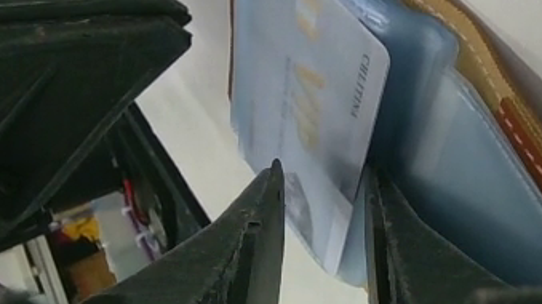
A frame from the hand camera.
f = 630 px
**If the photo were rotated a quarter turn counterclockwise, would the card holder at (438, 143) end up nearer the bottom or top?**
Top.

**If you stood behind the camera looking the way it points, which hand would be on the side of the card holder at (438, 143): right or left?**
Right.

